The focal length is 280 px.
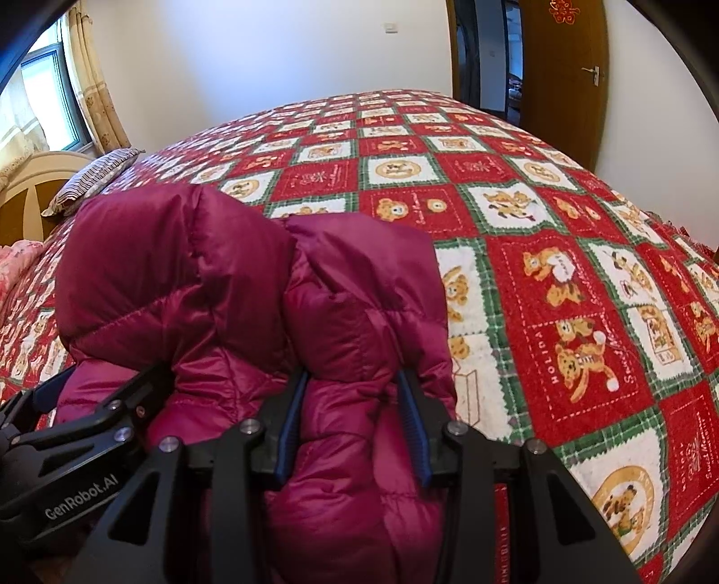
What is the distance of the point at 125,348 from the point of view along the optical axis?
0.329ft

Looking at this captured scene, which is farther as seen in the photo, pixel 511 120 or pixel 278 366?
pixel 511 120

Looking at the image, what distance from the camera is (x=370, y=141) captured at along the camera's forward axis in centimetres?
36.4

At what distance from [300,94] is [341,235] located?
1.999m

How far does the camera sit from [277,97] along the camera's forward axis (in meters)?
1.451

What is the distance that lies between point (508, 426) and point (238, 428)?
112mm

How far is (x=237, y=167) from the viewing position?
1.244 ft

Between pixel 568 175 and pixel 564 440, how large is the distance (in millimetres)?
355

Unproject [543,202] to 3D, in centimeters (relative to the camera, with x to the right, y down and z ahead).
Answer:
(19.2, -10.4, 21.1)

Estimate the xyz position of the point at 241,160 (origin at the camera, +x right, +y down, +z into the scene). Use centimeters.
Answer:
(-18.9, -25.6, 40.5)

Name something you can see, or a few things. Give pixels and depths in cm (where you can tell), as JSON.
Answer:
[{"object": "brown door", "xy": [562, 68]}, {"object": "quilt", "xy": [562, 292], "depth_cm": 14.1}, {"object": "jacket", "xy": [180, 270], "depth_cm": 10.3}]

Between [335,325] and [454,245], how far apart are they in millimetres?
127

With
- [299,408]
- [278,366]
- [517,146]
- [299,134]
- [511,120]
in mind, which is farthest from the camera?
[511,120]

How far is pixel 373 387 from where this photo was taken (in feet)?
0.346

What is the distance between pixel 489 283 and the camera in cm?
15.8

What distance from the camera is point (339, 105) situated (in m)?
0.638

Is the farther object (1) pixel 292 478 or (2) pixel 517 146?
(2) pixel 517 146

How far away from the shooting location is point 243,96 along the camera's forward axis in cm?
138.7
